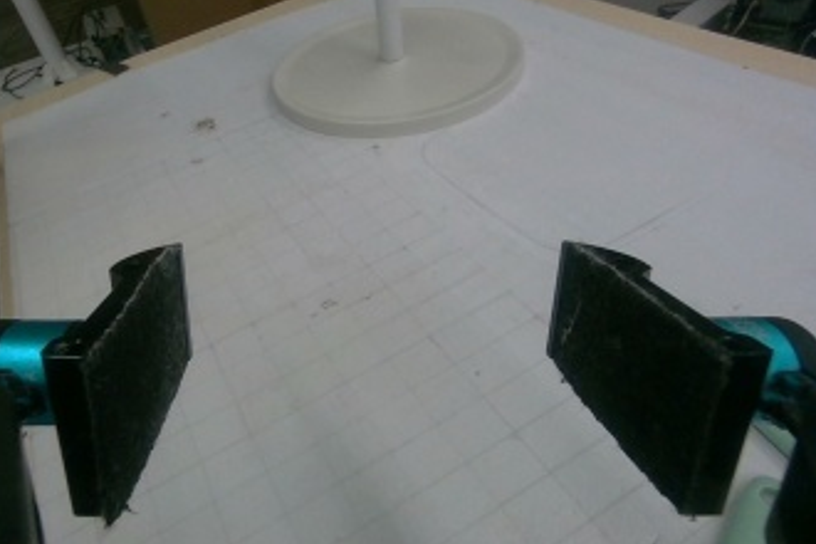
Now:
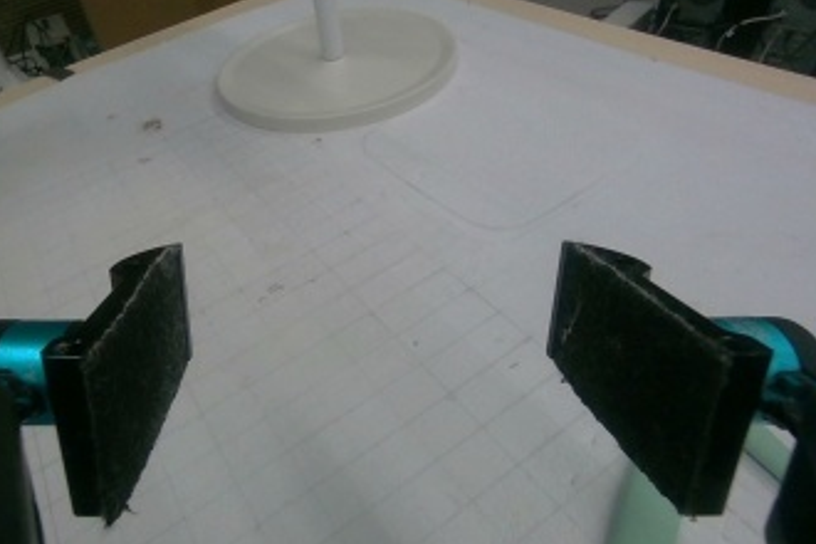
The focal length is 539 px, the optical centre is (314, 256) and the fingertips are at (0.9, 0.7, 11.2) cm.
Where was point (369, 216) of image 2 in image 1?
[429, 231]
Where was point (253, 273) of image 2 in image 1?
[306, 286]
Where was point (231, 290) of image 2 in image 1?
[282, 303]
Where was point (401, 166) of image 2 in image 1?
[463, 178]
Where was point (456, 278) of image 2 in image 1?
[522, 303]
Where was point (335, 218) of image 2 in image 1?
[392, 232]
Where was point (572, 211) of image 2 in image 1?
[652, 235]
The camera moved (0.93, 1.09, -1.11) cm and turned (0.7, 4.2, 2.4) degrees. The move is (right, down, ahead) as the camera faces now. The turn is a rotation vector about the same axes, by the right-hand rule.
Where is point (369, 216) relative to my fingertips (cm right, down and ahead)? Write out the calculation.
Match in image 1: (429, 231)
Lens distortion: small
Without the rotation = (429, 231) rotated by (-0.7, -4.2, -2.4) degrees = (387, 234)
Disparity in x = 387 − 369 = 18 px
Pixels from centre = 387 − 314 = 73 px
Depth = (focal length × move right − pixels from centre × move ahead) / disparity = (539 × 0.93 − 73 × (-1.11)) / 18 = (501.27 − (-81.03)) / 18 = 582.3 / 18 = 32.3 cm
Right of the camera = (x − centre x) × depth / focal length = (369 − 314) × 32.3 / 539 = 3.3 cm
Down from the camera = (y − centre y) × depth / focal length = (216 − 256) × 32.3 / 539 = -2.4 cm
From the fingertips = (right, down, depth) − fingertips = (3.3, -2.4, 32.3) − (0.9, 0.7, 11.2) = (2.4, -3.1, 21.1) cm
Between the fingers? no
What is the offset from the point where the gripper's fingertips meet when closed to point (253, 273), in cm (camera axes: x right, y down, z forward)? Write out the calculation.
Match in image 1: (306, 286)
Lens distortion: small
Without the rotation = (306, 286) rotated by (-0.7, -4.2, -2.4) degrees = (268, 294)
Disparity in y = 294 − 273 = 21 px
Pixels from centre = 294 − 256 = 38 px
Depth = (focal length × move down − pixels from centre × move ahead) / disparity = (539 × 1.09 − 38 × (-1.11)) / 21 = (587.51 − (-42.18)) / 21 = 629.69 / 21 = 30.0 cm
Right of the camera = (x − centre x) × depth / focal length = (253 − 314) × 30.0 / 539 = -3.4 cm
Down from the camera = (y − centre y) × depth / focal length = (273 − 256) × 30.0 / 539 = 0.9 cm
From the fingertips = (right, down, depth) − fingertips = (-3.4, 0.9, 30.0) − (0.9, 0.7, 11.2) = (-4.3, 0.2, 18.8) cm
Between the fingers? no
